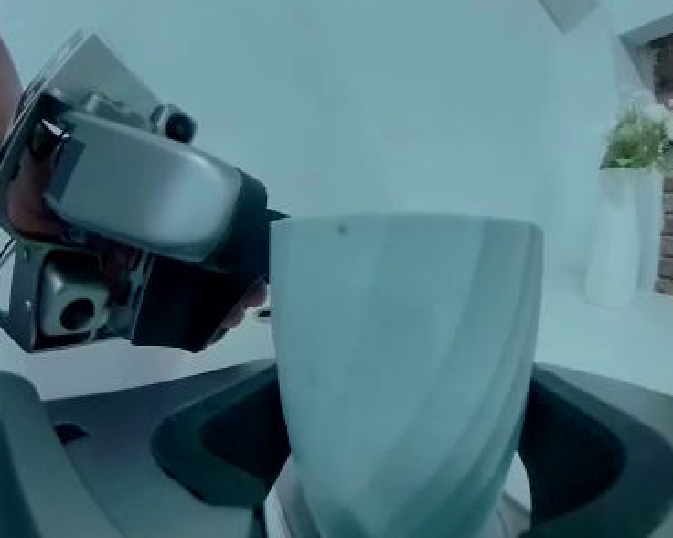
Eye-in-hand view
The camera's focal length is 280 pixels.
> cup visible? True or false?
True.
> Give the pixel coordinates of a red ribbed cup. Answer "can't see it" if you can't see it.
can't see it
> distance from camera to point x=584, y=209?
488 mm.
